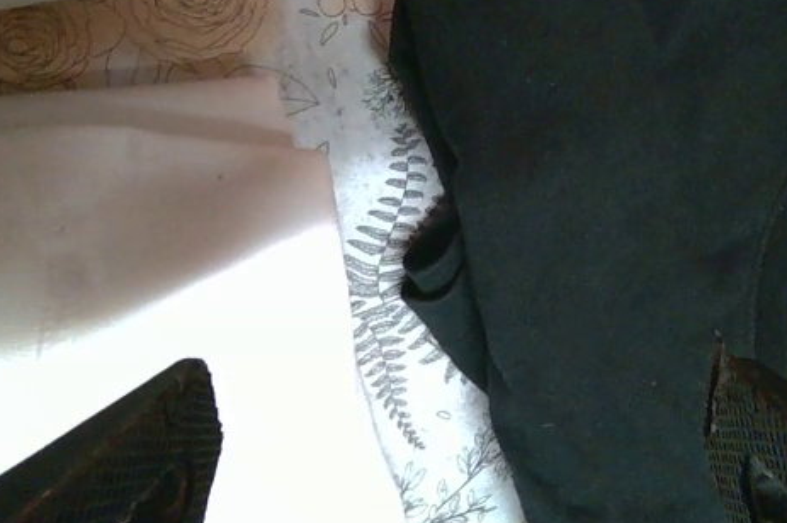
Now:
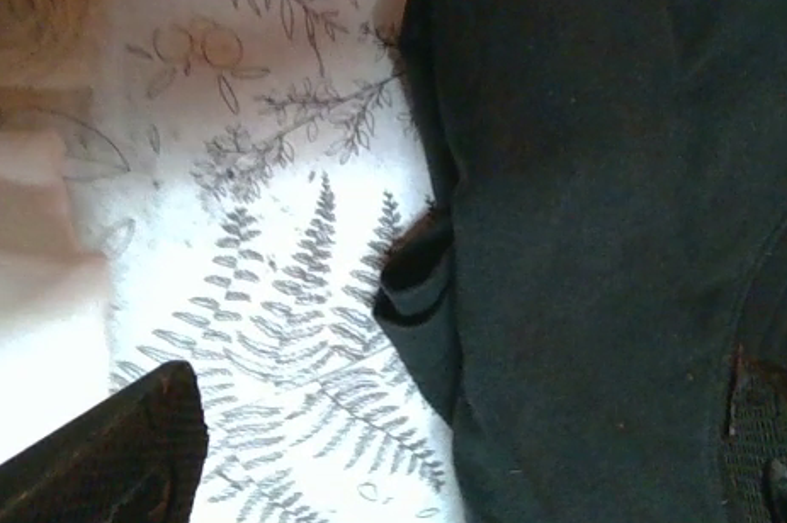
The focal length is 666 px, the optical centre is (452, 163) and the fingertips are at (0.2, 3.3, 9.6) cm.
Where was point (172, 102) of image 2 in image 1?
[339, 47]
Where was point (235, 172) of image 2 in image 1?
[393, 95]
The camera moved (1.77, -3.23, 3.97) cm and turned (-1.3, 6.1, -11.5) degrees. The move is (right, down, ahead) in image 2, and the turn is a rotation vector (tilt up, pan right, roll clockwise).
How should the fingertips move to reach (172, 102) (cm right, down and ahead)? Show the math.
In image 1: (339, 47)
Lens distortion: small
With the camera's turn undone = (339, 47) rotated by (1.3, -6.1, 11.5) degrees = (292, 1)
Shift in x = 292 − 172 = 120 px
Pixels from centre = 292 − 452 = -160 px
Depth = (focal length × move right − pixels from centre × move ahead) / shift = (666 × 1.77 − (-160) × 3.97) / 120 = (1178.82 − (-635.2)) / 120 = 1814.02 / 120 = 15.1 cm
Right of the camera = (x − centre x) × depth / focal length = (172 − 452) × 15.1 / 666 = -6.3 cm
Down from the camera = (y − centre y) × depth / focal length = (102 − 163) × 15.1 / 666 = -1.4 cm
From the fingertips = (right, down, depth) − fingertips = (-6.3, -1.4, 15.1) − (0.2, 3.3, 9.6) = (-6.5, -4.7, 5.5) cm
Would the fingertips close on that exact spot? no
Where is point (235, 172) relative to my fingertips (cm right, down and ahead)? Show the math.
In image 1: (393, 95)
Lens distortion: small
With the camera's turn undone = (393, 95) rotated by (1.3, -6.1, 11.5) degrees = (337, 61)
Shift in y = 61 − 172 = -111 px
Pixels from centre = 61 − 163 = -102 px
Depth = (focal length × move down − pixels from centre × move ahead) / shift = (666 × (-3.23) − (-102) × 3.97) / (-111) = (-2151.18 − (-404.94)) / (-111) = -1746.24 / (-111) = 15.7 cm
Right of the camera = (x − centre x) × depth / focal length = (235 − 452) × 15.7 / 666 = -5.1 cm
Down from the camera = (y − centre y) × depth / focal length = (172 − 163) × 15.7 / 666 = 0.2 cm
From the fingertips = (right, down, depth) − fingertips = (-5.1, 0.2, 15.7) − (0.2, 3.3, 9.6) = (-5.3, -3.1, 6.1) cm
Would the fingertips close on that exact spot? no
